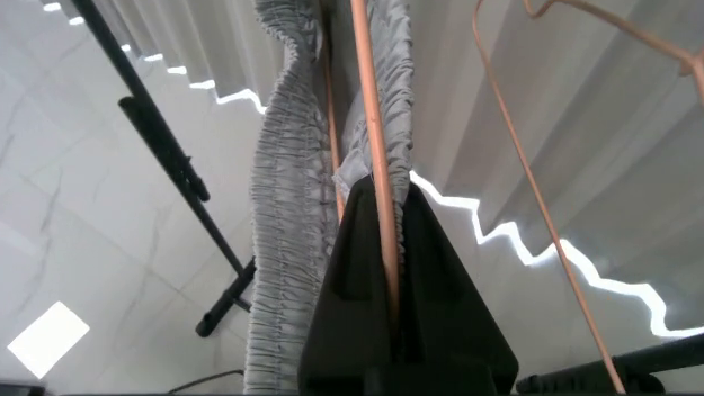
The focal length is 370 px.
If you measured from the camera, would the point at (185, 286) or the point at (213, 134) be closer?
the point at (185, 286)
Depth of the point at (531, 347) from the viewer?
approximately 106.3 cm
i need the depth for the point at (238, 298)
approximately 111.8 cm
Find the depth of the point at (207, 299).
approximately 112.1 cm
For this image, determine the depth of the point at (187, 331).
approximately 107.0 cm
Determine whether the point at (429, 92) is located at a distance greater than 54 cm from the camera.
yes
